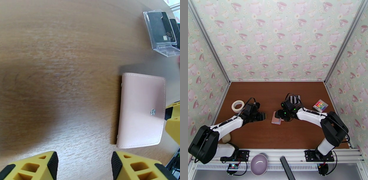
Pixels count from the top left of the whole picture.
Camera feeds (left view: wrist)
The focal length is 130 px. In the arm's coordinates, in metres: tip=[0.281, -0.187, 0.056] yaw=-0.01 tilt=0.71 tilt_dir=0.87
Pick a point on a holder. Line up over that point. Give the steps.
Holder: at (140, 111)
Going straight down, the gripper lands at: (67, 138)
Error right in the image ≈ 0.096 m
Error up in the image ≈ 0.027 m
Image right, in the arm's axes = (cos(yaw), sin(yaw)) = (cos(-0.01), sin(-0.01)) = (1.000, -0.010)
Image up, in the arm's axes = (-sin(yaw), cos(yaw)) = (0.010, 1.000)
Move = error right × image right + error up × image up = 0.096 × (1.000, -0.010) + 0.027 × (0.010, 1.000) = (0.096, 0.026) m
Target = tip + move = (0.281, -0.187) + (0.096, 0.026) = (0.377, -0.161) m
Distance to move = √(0.096² + 0.026²) = 0.099 m
Already lined up (within 0.02 m)? 0.099 ≥ 0.02, so no
